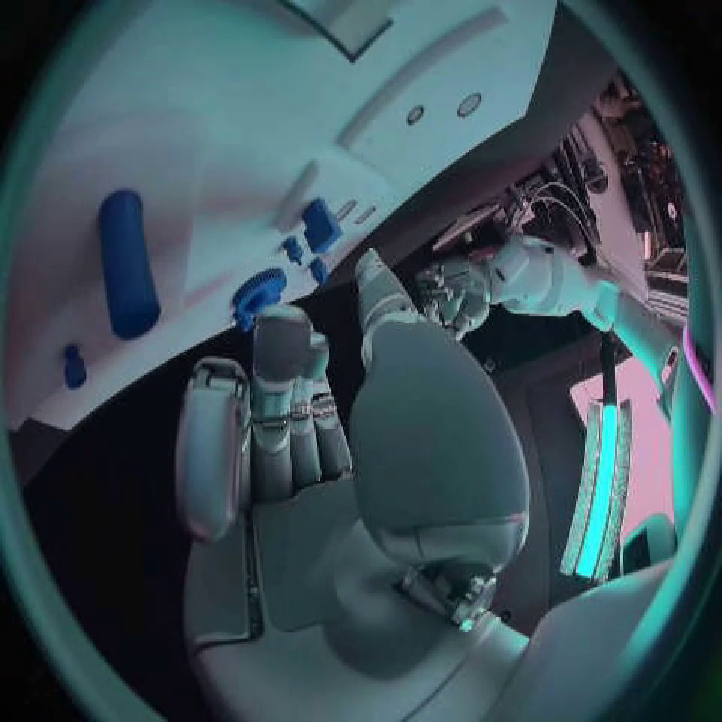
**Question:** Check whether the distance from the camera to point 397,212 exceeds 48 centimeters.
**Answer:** no

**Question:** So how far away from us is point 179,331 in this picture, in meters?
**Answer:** That's 0.149 meters.

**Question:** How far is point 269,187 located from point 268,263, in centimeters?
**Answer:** Just about 8.6 centimeters.

